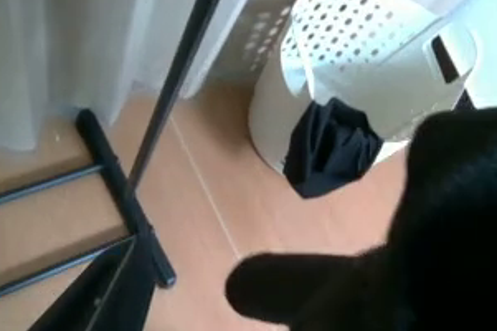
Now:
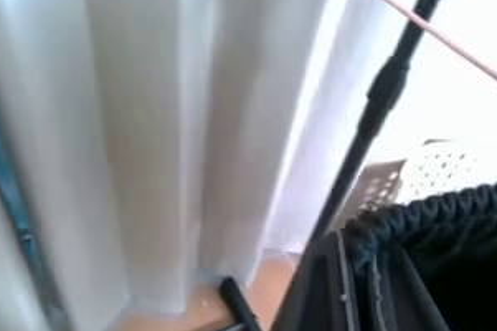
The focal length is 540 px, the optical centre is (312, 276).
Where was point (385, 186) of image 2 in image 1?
[276, 23]
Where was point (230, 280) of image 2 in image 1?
[89, 113]
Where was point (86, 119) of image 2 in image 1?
out of view
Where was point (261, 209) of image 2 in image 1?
[121, 29]
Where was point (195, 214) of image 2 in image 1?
[34, 23]
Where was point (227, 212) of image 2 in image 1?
[78, 27]
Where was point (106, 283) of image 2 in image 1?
out of view
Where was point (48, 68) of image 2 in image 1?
out of view
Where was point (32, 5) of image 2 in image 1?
out of view
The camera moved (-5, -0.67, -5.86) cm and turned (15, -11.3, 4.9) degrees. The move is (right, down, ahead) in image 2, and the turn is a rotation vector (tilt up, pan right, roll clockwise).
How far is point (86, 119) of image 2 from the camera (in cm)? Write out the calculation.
Match in image 1: out of view, so can't triangulate
Depth ≈ 65.3 cm
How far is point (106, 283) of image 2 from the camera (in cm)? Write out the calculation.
Match in image 1: out of view, so can't triangulate
Depth ≈ 102.3 cm
